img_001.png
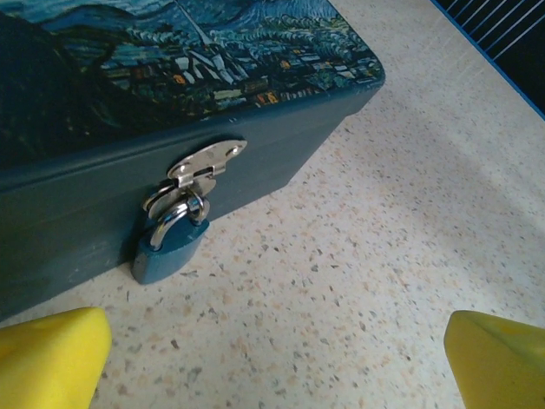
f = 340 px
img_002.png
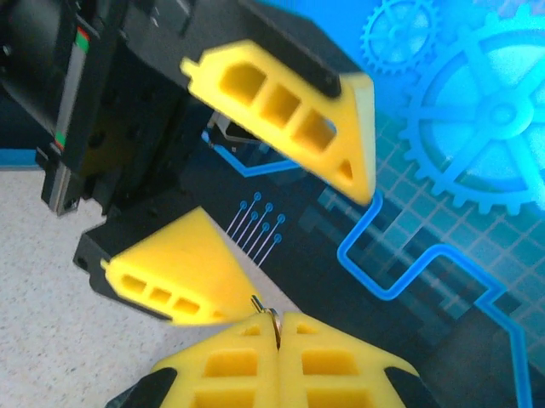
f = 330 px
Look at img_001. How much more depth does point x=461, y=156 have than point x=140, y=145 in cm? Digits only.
22.7

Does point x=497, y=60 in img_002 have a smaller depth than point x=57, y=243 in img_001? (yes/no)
no

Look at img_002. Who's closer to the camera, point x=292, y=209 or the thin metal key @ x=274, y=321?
thin metal key @ x=274, y=321

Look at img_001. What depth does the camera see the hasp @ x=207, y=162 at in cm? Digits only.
8.3

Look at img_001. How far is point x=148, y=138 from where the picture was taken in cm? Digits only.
6.4

